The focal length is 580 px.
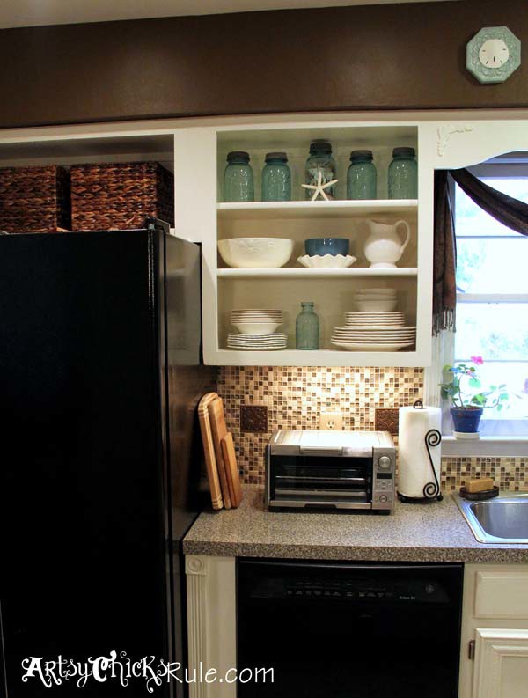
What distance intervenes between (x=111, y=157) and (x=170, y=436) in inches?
49.2

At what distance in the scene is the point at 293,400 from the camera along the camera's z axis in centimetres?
233

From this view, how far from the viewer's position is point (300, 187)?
2262 millimetres

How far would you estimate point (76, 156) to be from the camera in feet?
7.57

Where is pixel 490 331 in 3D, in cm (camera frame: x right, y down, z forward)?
(91, -7, 233)

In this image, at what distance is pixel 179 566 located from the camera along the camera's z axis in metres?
1.77

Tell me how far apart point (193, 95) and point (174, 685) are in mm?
1878

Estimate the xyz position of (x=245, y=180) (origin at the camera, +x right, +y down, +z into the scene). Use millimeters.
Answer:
(-69, -610, 2107)

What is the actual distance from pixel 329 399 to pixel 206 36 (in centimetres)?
138

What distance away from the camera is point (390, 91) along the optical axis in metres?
1.94

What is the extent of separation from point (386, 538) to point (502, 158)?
147 cm

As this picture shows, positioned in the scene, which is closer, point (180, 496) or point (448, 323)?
point (180, 496)

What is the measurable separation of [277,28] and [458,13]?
0.60m

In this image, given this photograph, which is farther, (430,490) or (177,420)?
(430,490)

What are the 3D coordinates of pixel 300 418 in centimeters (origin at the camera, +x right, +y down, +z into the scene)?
(15, 28, 233)

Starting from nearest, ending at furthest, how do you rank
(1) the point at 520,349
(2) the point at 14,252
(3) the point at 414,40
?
(2) the point at 14,252, (3) the point at 414,40, (1) the point at 520,349

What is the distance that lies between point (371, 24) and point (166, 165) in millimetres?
924

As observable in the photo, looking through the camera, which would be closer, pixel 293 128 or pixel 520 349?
pixel 293 128

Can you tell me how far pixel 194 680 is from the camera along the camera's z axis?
71.6 inches

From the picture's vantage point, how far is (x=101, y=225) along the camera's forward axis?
207cm

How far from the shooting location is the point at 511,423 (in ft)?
7.70

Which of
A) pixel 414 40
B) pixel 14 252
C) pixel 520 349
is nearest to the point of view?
pixel 14 252

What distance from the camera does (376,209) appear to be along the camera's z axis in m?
2.06
